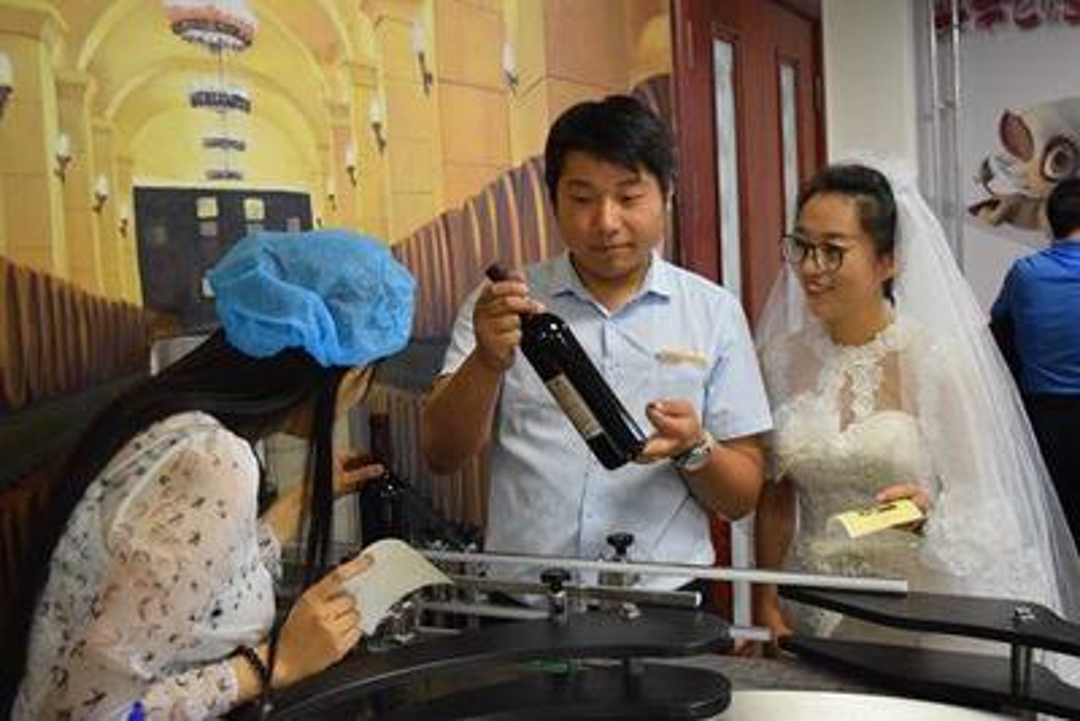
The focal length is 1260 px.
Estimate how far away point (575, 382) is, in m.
1.644
